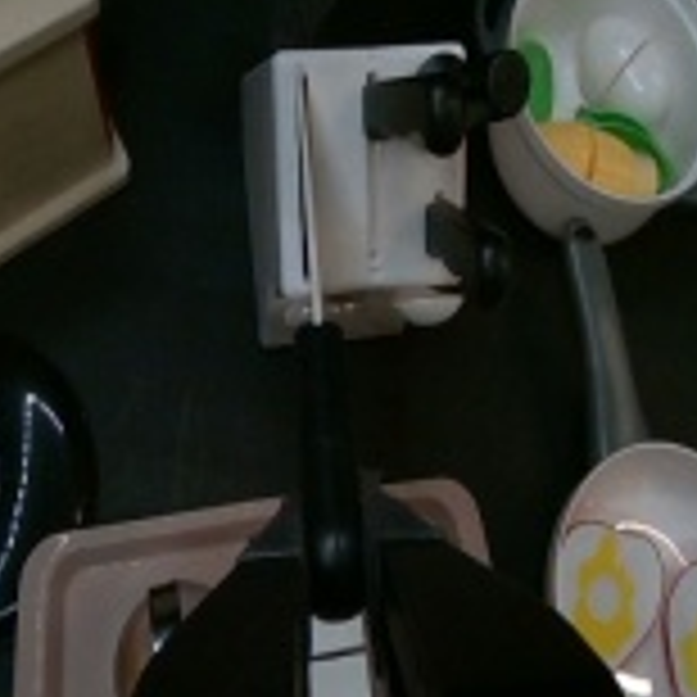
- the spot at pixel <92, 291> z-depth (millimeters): 350
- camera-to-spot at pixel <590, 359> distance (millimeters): 345
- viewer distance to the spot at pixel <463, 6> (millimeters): 420
